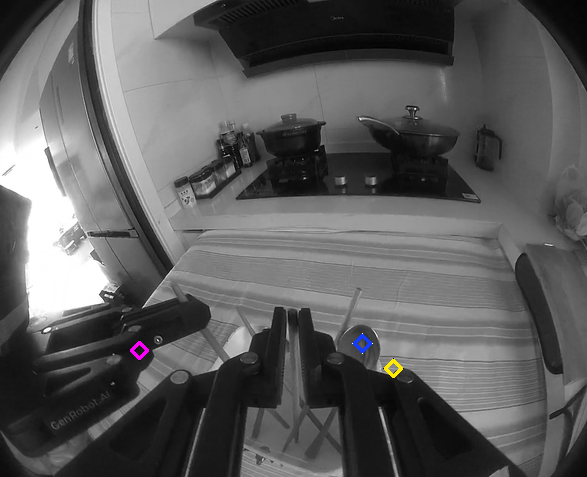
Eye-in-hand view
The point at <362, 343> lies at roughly 7 inches from the camera.
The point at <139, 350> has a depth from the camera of 3 inches.
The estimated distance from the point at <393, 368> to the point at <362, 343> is 6 inches.
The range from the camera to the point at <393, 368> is 11 inches.
